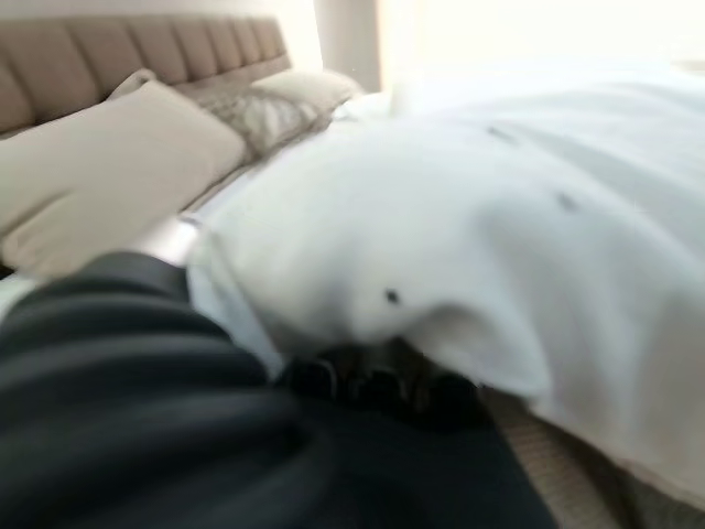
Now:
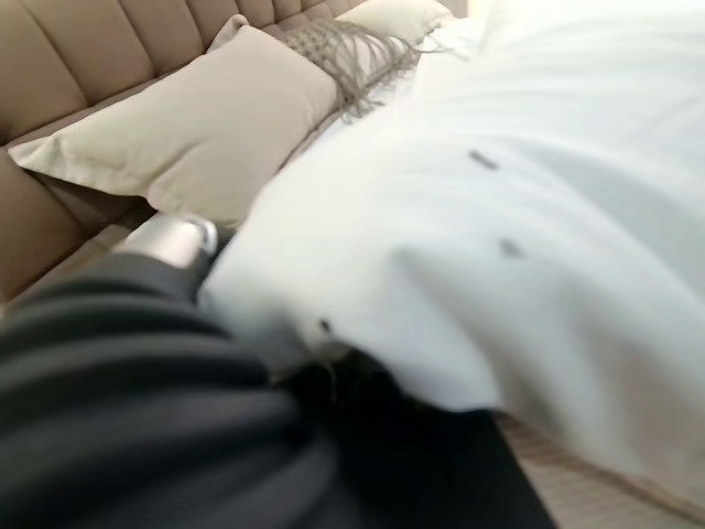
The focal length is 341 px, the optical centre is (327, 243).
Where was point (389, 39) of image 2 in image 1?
[301, 105]
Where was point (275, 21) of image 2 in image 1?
[189, 80]
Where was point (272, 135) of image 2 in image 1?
[164, 186]
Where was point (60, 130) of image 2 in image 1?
out of view
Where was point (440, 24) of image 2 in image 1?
[351, 97]
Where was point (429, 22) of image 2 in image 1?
[340, 94]
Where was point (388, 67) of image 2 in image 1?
[298, 130]
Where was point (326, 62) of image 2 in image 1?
[234, 120]
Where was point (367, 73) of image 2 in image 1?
[276, 134]
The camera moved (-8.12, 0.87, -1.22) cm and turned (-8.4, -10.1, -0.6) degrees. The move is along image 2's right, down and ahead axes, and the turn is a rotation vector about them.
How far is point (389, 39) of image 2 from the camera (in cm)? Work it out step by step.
Match in image 1: (301, 105)
Lens distortion: small
Corrected for the turn = (301, 105) rotated by (8.4, 10.1, 0.6) degrees = (364, 42)
Parallax in x = 364 - 389 = -25 px
Pixels from centre = 364 - 327 = 37 px
Depth = (focal length * move right - pixels from centre * move ahead) / parallax = (341 * (-8.12) - 37 * (-1.22)) / (-25) = (-2768.92 - (-45.14)) / (-25) = -2723.78 / (-25) = 109.0 cm
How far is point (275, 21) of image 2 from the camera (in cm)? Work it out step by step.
Match in image 1: (189, 80)
Lens distortion: too large to triangulate
Estimated depth: about 116.6 cm
